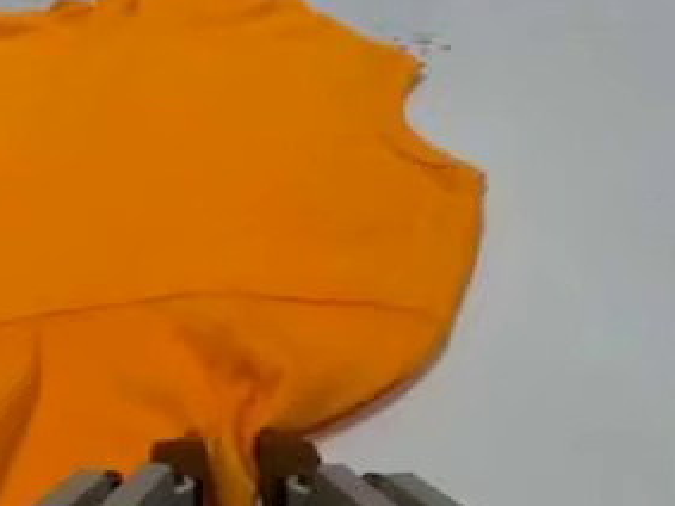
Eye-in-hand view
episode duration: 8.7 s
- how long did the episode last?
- The episode lasted 8.7 s.
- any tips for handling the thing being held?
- Grip gently, avoid snagging or stretching it
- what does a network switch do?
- It connects devices on a local network and forwards data to the right one.
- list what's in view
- orange fabric, gripper fingers, pale surface
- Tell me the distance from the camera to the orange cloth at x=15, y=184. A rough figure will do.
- 0.35 m
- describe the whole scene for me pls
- A piece of orange fabric, possibly a garment, is spread over a plain pale surface. Two dark-tipped gripper fingers at the bottom edge are pinching part of it, bunching the material up. The right side of the view is mostly empty surface.
